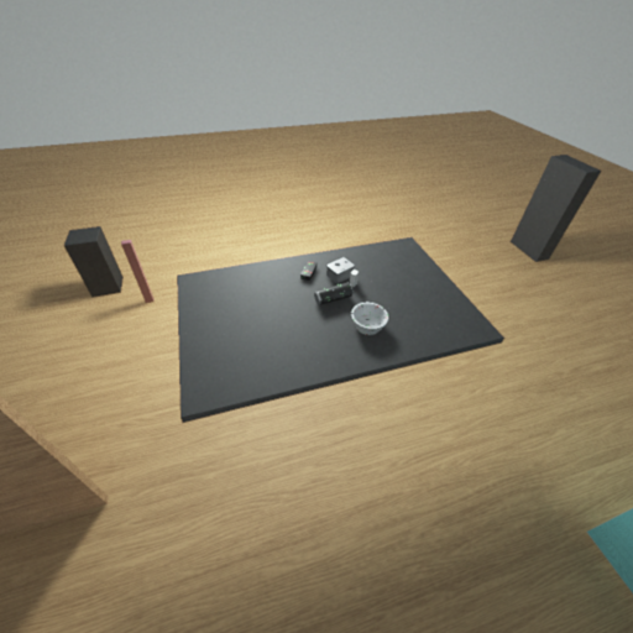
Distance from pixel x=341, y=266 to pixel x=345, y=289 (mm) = 130
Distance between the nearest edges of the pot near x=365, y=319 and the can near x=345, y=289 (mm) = 76
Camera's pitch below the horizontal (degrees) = 46
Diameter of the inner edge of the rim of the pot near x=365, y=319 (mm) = 110
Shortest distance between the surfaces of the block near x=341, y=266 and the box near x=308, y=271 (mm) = 51
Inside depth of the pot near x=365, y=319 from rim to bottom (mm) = 41
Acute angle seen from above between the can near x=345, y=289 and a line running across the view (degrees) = 23
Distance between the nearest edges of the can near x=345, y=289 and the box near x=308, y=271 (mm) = 99
